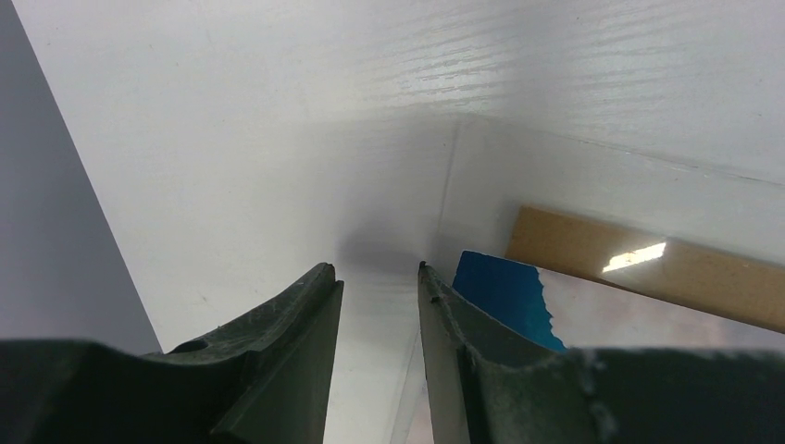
### How far are the pincers' tips from the brown backing board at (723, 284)? (Unit: mm) Reply in plain English.
The gap is 108 millimeters.

